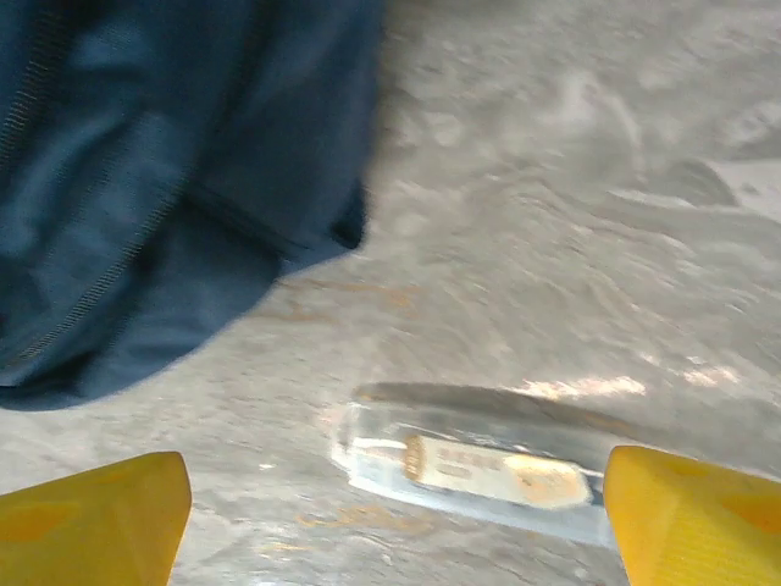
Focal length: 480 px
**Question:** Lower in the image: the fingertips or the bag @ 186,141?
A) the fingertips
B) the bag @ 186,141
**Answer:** A

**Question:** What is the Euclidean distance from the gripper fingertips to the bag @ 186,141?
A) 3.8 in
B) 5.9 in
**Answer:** A

